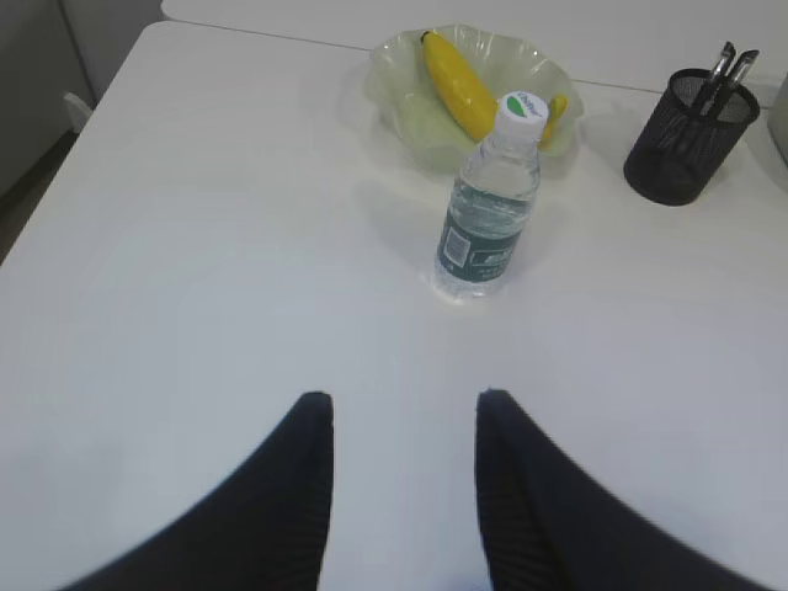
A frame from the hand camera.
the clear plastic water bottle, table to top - 0.18 m
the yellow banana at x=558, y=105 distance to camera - 0.54 m
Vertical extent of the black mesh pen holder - 0.10 m
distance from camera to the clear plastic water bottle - 0.42 m
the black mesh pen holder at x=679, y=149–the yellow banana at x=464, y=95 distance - 0.21 m
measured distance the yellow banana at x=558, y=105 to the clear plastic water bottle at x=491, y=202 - 0.18 m
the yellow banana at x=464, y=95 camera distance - 0.61 m
